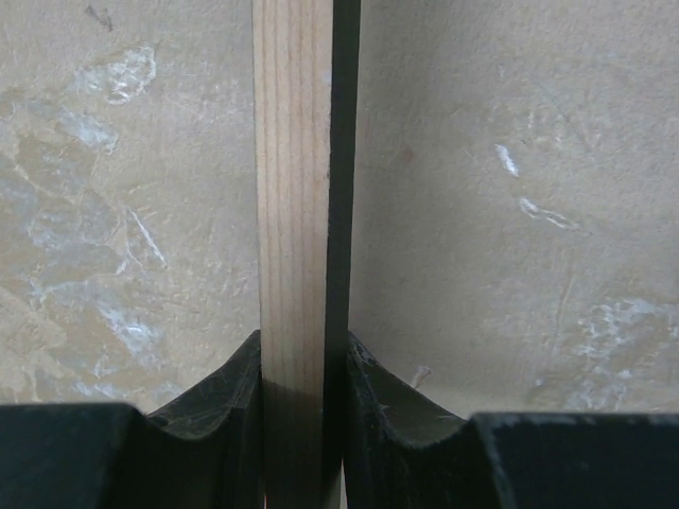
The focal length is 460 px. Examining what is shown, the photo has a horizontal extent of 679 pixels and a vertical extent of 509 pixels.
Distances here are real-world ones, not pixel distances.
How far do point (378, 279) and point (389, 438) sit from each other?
86mm

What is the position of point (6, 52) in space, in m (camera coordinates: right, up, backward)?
(-0.105, 0.064, -0.139)

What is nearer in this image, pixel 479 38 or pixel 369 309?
pixel 479 38

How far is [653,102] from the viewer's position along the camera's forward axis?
0.119 meters

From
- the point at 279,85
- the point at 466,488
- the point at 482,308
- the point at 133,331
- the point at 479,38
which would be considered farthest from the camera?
the point at 133,331

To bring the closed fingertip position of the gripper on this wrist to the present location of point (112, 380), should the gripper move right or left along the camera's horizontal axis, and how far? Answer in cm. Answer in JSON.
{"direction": "left", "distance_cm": 7.8}

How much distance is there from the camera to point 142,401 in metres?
0.175

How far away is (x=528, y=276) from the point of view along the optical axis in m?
0.137

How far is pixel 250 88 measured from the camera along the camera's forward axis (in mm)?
132

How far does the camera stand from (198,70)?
13.3 cm

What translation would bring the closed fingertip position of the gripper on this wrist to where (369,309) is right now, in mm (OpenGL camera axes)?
(20, 11, -1)

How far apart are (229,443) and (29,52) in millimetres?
141

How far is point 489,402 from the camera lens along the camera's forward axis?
0.499 feet

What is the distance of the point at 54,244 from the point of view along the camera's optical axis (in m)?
0.158

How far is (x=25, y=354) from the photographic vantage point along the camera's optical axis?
177mm

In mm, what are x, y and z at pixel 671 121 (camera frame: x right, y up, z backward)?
(83, 33, -120)

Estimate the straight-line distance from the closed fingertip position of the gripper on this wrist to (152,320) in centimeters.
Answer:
5.9

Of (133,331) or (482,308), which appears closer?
(482,308)

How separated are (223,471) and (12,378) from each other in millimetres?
171

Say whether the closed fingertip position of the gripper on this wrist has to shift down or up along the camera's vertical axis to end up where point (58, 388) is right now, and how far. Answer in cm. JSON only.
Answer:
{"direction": "down", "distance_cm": 2.7}

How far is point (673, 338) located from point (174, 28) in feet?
0.555

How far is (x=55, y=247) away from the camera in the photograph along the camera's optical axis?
0.521 ft

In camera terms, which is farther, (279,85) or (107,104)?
(107,104)

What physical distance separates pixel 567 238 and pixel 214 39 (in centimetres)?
11.4

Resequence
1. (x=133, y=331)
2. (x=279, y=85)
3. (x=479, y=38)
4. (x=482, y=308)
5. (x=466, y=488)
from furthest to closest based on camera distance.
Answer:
(x=133, y=331) → (x=482, y=308) → (x=479, y=38) → (x=279, y=85) → (x=466, y=488)

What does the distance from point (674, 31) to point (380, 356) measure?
0.116m

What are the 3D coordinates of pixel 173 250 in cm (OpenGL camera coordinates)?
(-5.6, 0.1, -15.2)
